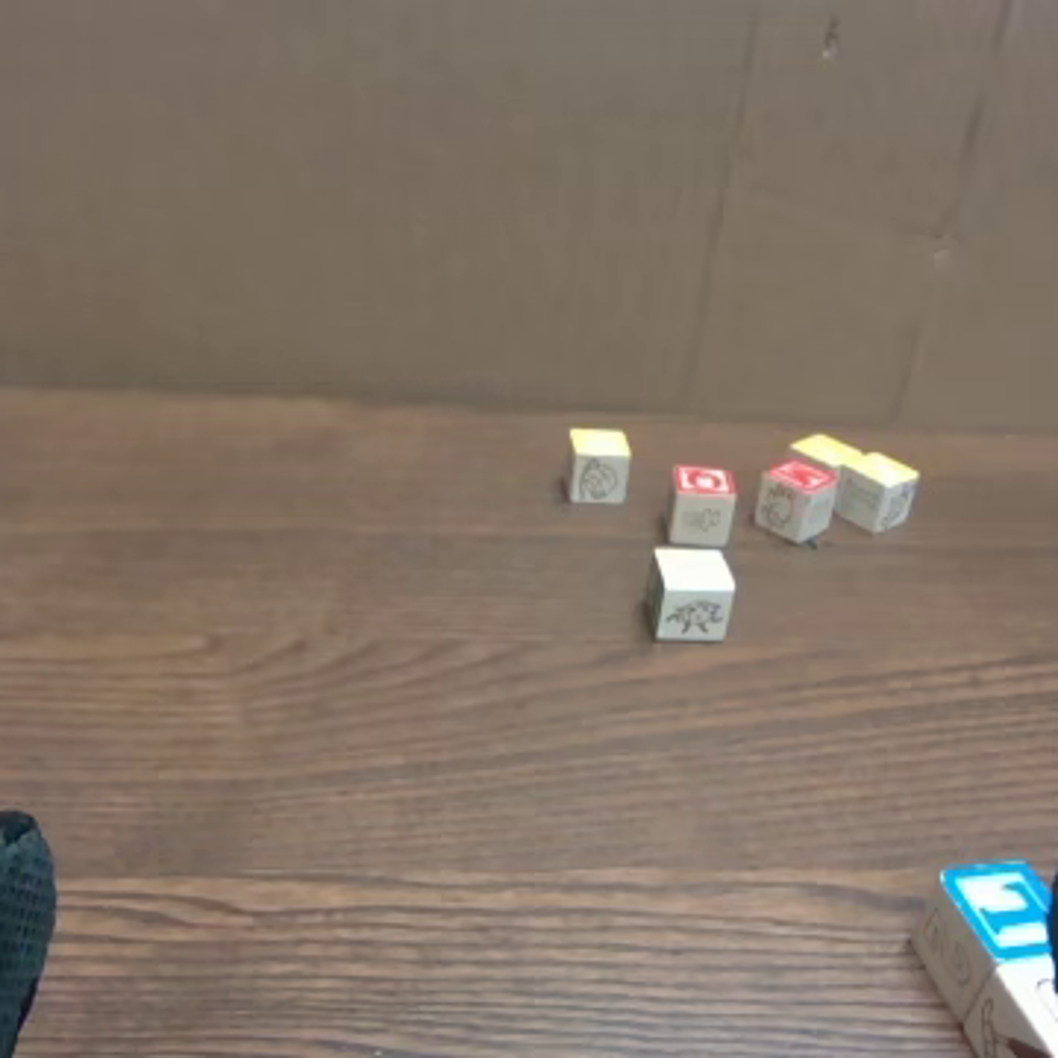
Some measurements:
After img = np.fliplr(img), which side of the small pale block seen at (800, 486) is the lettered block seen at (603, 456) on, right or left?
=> right
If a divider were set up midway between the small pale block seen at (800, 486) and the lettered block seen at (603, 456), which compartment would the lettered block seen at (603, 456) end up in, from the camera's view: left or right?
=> left
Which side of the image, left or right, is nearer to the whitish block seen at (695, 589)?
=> right
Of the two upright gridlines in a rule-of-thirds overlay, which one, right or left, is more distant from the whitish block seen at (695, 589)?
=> left
